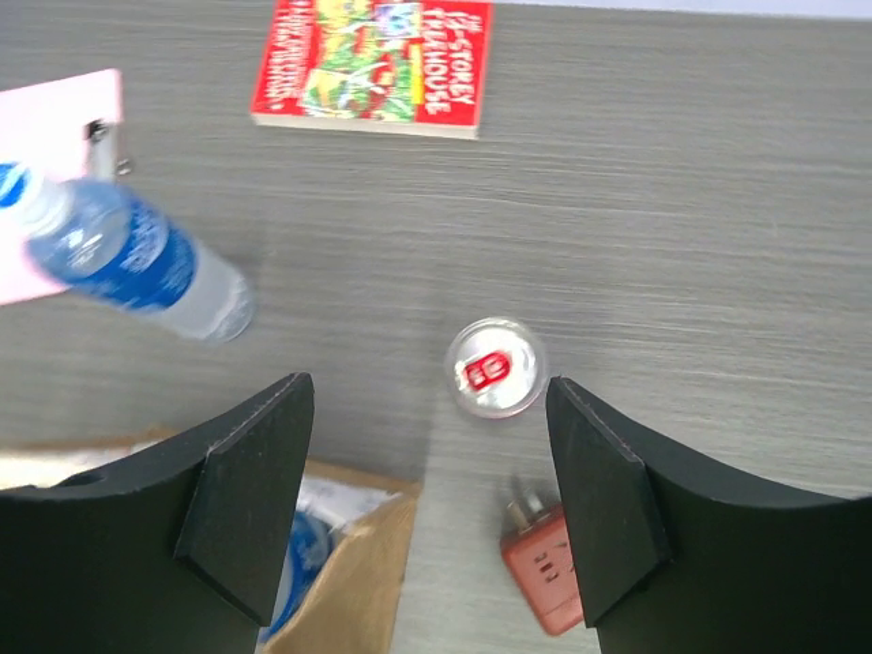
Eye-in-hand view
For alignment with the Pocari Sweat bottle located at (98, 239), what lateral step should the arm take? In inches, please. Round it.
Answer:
left 7
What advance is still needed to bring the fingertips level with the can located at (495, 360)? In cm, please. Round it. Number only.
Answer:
8
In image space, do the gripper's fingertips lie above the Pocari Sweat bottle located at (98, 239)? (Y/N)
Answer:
N
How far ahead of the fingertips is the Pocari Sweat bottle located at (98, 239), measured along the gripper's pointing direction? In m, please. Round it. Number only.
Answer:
0.12
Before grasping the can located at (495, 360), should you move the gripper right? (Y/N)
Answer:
Y
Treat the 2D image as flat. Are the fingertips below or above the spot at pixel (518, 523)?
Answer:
above
